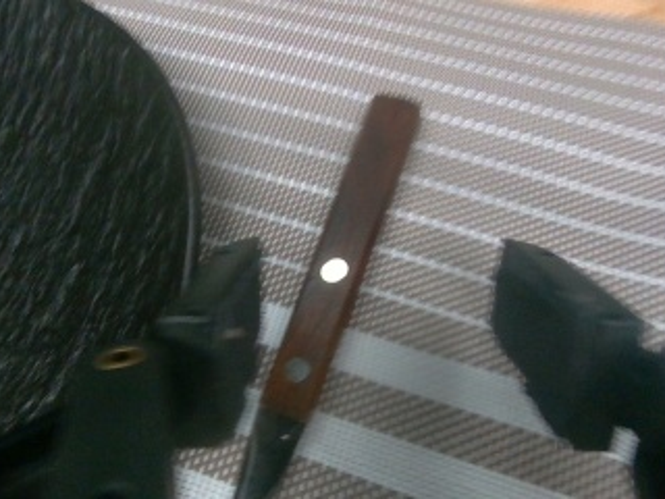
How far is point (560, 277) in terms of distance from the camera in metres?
0.079

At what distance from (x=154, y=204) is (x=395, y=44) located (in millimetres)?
107

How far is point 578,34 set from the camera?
0.552 ft

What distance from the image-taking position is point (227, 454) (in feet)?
0.362

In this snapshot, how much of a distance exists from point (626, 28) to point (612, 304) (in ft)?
0.497

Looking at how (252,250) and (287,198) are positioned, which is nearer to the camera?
(252,250)

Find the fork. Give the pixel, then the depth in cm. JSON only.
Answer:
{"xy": [341, 273], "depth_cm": 11.9}

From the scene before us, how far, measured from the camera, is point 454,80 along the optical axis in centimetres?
15.7

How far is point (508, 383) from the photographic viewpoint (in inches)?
4.52

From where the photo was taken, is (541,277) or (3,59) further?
(3,59)

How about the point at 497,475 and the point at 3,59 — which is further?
the point at 3,59

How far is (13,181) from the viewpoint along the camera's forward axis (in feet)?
0.428

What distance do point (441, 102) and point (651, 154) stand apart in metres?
0.067

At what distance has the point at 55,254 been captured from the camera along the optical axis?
120 millimetres

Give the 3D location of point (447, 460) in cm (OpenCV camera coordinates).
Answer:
(2.8, 5.1, 10.8)

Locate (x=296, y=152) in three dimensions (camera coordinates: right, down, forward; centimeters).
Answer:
(-1.2, -3.1, 14.5)

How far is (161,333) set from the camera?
7.0 centimetres

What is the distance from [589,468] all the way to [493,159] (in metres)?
0.089
